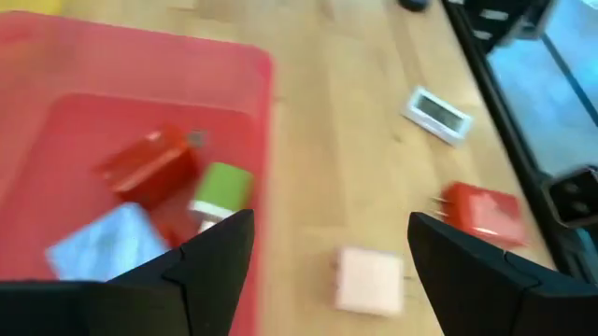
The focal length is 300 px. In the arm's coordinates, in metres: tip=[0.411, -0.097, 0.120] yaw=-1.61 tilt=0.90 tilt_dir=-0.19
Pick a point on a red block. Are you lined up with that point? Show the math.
Red block: pixel (480, 209)
Where the gripper would land if lowered straight down: (283, 286)
Error right in the picture: about 0.157 m
Error up in the picture: about 0.059 m
Picture right, in the arm's axes = (cos(yaw), sin(yaw)) = (cos(-1.61), sin(-1.61)) = (-0.039, -0.999)
Picture up, in the arm's axes = (-sin(yaw), cos(yaw)) = (0.999, -0.039)
Move = error right * picture right + error up * picture up = 0.157 * (-0.039, -0.999) + 0.059 * (0.999, -0.039) = (0.053, -0.159) m
New position = tip + move = (0.411, -0.097) + (0.053, -0.159) = (0.464, -0.256) m
Distance to move = sqrt(0.053^2 + (-0.159)^2) = 0.168 m
Lined up (within 0.02 m)? 0.168 >= 0.02, so no
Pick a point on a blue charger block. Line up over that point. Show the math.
Blue charger block: pixel (117, 243)
Where the gripper would land if lowered straight down: (283, 286)
Error right in the picture: about -0.095 m
Error up in the picture: about 0.008 m
Picture right, in the arm's axes = (cos(yaw), sin(yaw)) = (cos(-1.61), sin(-1.61)) = (-0.039, -0.999)
Picture up, in the arm's axes = (-sin(yaw), cos(yaw)) = (0.999, -0.039)
Move = error right * picture right + error up * picture up = -0.095 * (-0.039, -0.999) + 0.008 * (0.999, -0.039) = (0.012, 0.095) m
New position = tip + move = (0.411, -0.097) + (0.012, 0.095) = (0.423, -0.002) m
Distance to move = sqrt(0.012^2 + 0.095^2) = 0.096 m
Already lined up (within 0.02 m)? 0.096 >= 0.02, so no
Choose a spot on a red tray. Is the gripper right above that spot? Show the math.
Red tray: pixel (100, 80)
Where the gripper would land if lowered straight down: (283, 286)
Error right in the picture: about -0.160 m
Error up in the picture: about 0.152 m
Picture right, in the arm's axes = (cos(yaw), sin(yaw)) = (cos(-1.61), sin(-1.61)) = (-0.039, -0.999)
Picture up, in the arm's axes = (-sin(yaw), cos(yaw)) = (0.999, -0.039)
Move = error right * picture right + error up * picture up = -0.160 * (-0.039, -0.999) + 0.152 * (0.999, -0.039) = (0.158, 0.154) m
New position = tip + move = (0.411, -0.097) + (0.158, 0.154) = (0.569, 0.057) m
Distance to move = sqrt(0.158^2 + 0.154^2) = 0.221 m
Lined up (within 0.02 m)? 0.221 >= 0.02, so no
